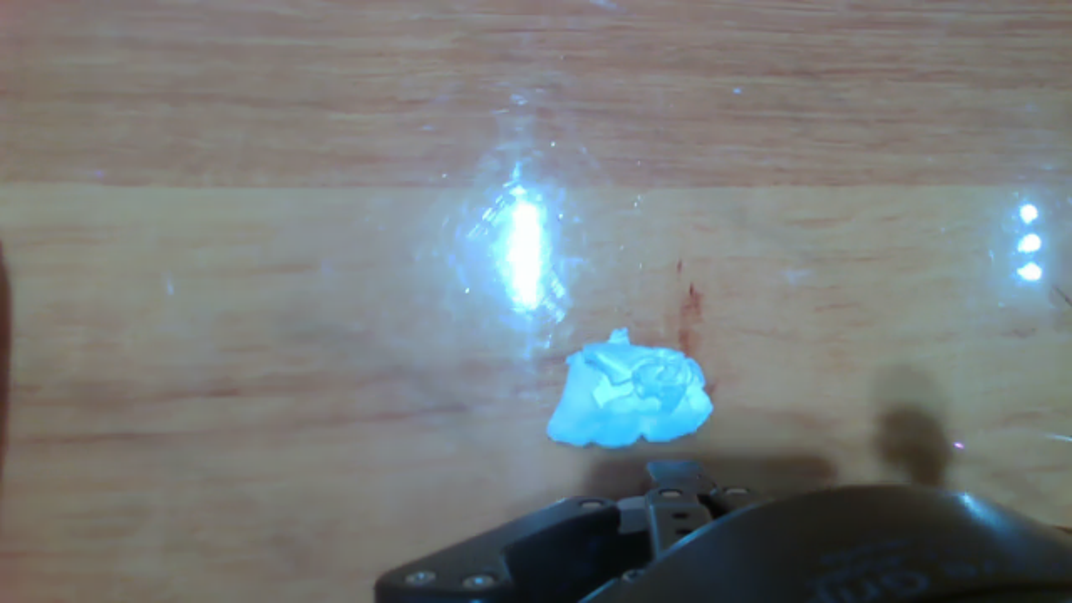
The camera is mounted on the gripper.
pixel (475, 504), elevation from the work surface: 0.000 meters
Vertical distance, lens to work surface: 0.308 meters
